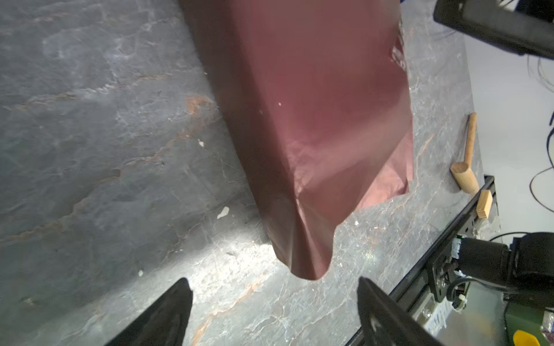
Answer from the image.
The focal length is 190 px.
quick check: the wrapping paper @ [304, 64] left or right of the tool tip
Right

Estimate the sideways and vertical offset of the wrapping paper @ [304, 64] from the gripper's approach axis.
Right 0.6in; up 3.6in

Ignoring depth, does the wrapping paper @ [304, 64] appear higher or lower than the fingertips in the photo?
Higher

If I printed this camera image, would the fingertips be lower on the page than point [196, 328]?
No

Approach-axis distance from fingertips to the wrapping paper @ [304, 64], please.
2.4in

